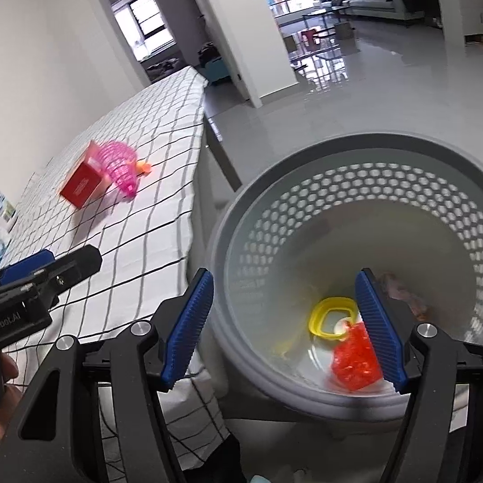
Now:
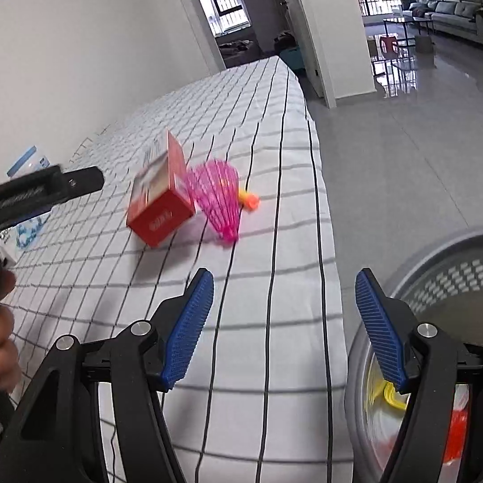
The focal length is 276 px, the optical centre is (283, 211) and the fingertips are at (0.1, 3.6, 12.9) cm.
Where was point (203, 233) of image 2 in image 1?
[116, 198]
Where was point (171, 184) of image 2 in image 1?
[84, 160]
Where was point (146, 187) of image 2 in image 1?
[71, 170]
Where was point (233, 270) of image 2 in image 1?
[131, 212]
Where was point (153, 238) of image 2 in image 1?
[78, 200]
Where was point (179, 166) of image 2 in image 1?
[95, 154]
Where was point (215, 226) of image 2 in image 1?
[120, 186]
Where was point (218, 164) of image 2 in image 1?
[117, 143]
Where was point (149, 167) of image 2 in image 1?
[75, 162]
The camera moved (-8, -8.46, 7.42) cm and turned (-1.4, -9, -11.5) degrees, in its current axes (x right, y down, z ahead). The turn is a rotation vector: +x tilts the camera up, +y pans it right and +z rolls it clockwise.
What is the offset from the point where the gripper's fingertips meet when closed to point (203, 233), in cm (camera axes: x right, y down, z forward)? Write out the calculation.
In image 1: (116, 198)
Lens distortion: too large to triangulate
Depth ≈ 26.9 cm
Right of the camera ≈ -8.1 cm
Down from the camera ≈ 2.2 cm
From the fingertips = (right, down, depth) - fingertips = (-8.1, 2.2, 26.9) - (0.1, 3.6, 12.9) = (-8.2, -1.4, 14.0) cm
If I closed now, would that point be between the fingertips? no
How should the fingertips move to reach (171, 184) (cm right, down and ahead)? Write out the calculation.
In image 1: (84, 160)
Lens distortion: too large to triangulate
Depth ≈ 20.5 cm
Right of the camera ≈ -9.0 cm
Down from the camera ≈ -2.1 cm
From the fingertips = (right, down, depth) - fingertips = (-9.0, -2.1, 20.5) - (0.1, 3.6, 12.9) = (-9.1, -5.7, 7.6) cm
If I closed now, would that point be between the fingertips? no
